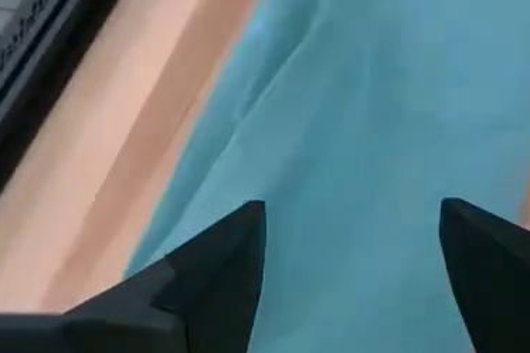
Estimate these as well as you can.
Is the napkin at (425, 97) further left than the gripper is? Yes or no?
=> no
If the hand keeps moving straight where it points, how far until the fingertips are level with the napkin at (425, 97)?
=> 8.8 centimeters
